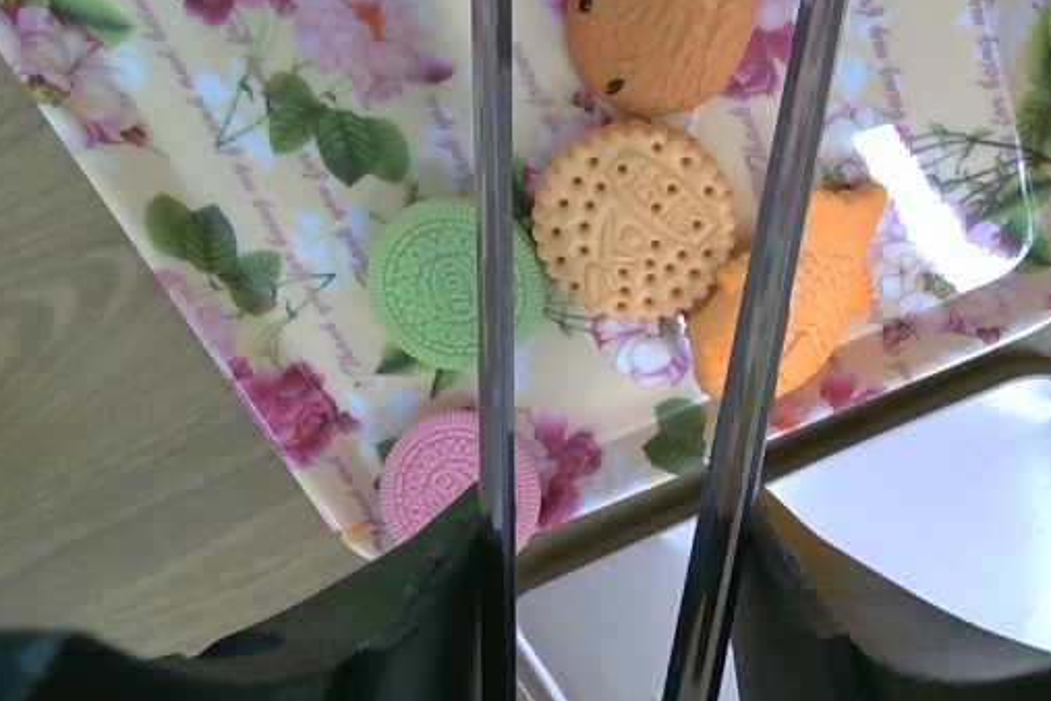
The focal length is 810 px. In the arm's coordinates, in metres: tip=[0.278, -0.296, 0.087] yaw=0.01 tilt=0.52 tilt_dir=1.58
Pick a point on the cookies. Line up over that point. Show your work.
Cookies: at (633, 218)
Spot straight below the gripper: (617, 367)
Gap right in the picture ≈ 0.004 m
Gap up in the picture ≈ 0.042 m
Picture right, in the arm's axes = (cos(yaw), sin(yaw)) = (cos(0.01), sin(0.01)) = (1.000, 0.010)
Picture up, in the arm's axes = (-sin(yaw), cos(yaw)) = (-0.010, 1.000)
Move = gap right × picture right + gap up × picture up = 0.004 × (1.000, 0.010) + 0.042 × (-0.010, 1.000) = (0.004, 0.042) m
Target = tip + move = (0.278, -0.296) + (0.004, 0.042) = (0.282, -0.254) m
Distance to move = √(0.004² + 0.042²) = 0.042 m
Lined up before the move (within 0.02 m)? 0.042 ≥ 0.02, so no
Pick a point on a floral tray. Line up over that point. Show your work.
Floral tray: at (224, 102)
Spot straight below the gripper: (617, 367)
Gap right in the picture ≈ -0.093 m
Gap up in the picture ≈ 0.069 m
Picture right, in the arm's axes = (cos(yaw), sin(yaw)) = (cos(0.01), sin(0.01)) = (1.000, 0.010)
Picture up, in the arm's axes = (-sin(yaw), cos(yaw)) = (-0.010, 1.000)
Move = gap right × picture right + gap up × picture up = -0.093 × (1.000, 0.010) + 0.069 × (-0.010, 1.000) = (-0.094, 0.068) m
Target = tip + move = (0.278, -0.296) + (-0.094, 0.068) = (0.184, -0.228) m
Distance to move = √((-0.094)² + 0.068²) = 0.116 m
Lined up before the move (within 0.02 m)? 0.116 ≥ 0.02, so no
